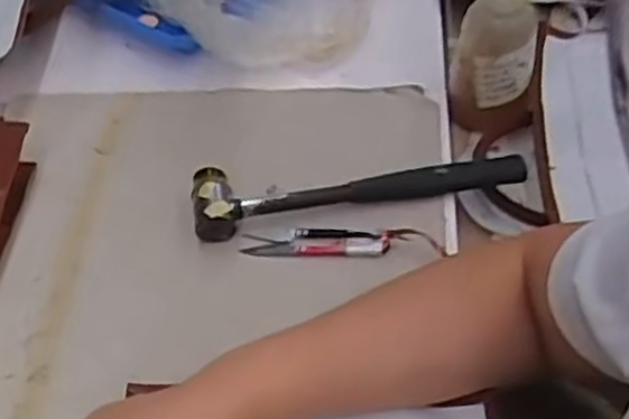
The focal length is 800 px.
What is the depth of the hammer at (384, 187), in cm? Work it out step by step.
Edges: (192, 194), (524, 181)
Actual size across the view ≈ 24.5 cm
Size in pixels = √((524 - 192)² + (194 - 181)²) = 332 px
Depth = focal length · actual size / size in pixels = 800 · 24.5 / 332 = 59.0 cm
